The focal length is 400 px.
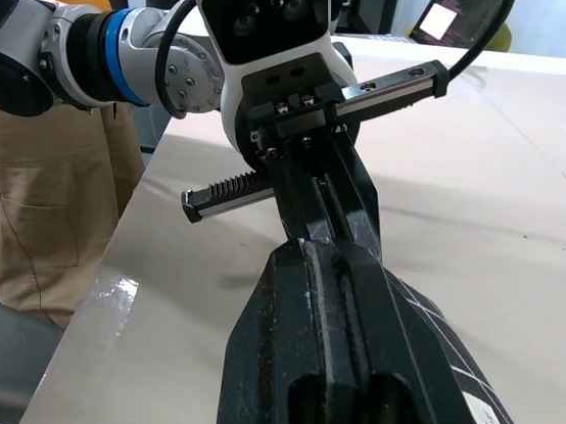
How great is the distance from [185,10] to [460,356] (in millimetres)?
175

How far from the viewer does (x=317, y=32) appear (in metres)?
0.147

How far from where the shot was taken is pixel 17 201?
2.126ft

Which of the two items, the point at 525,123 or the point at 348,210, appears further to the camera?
the point at 525,123

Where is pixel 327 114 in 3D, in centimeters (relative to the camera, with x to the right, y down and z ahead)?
(1.7, -3.6, 14.9)

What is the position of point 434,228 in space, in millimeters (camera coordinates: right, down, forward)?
(112, 12, 298)

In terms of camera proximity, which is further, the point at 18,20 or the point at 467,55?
the point at 18,20

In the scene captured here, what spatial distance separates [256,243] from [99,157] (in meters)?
0.508

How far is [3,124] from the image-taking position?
1.832 ft

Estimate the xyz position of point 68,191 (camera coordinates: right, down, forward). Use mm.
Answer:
(-357, -34, 665)

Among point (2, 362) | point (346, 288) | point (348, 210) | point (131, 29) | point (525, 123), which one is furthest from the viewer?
point (525, 123)

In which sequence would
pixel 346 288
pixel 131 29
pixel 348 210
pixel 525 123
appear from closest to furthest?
pixel 346 288 < pixel 348 210 < pixel 131 29 < pixel 525 123

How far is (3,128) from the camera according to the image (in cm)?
56.2

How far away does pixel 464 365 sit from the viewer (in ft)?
0.225

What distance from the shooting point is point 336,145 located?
151 millimetres

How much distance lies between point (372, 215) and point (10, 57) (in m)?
0.241

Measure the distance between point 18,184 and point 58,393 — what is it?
56.3cm

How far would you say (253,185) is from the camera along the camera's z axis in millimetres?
162

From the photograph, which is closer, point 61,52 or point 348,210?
point 348,210

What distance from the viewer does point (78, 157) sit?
64.0 cm

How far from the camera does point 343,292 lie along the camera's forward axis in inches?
2.72

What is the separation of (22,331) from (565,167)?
1.761 ft

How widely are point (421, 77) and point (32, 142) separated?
61.8cm
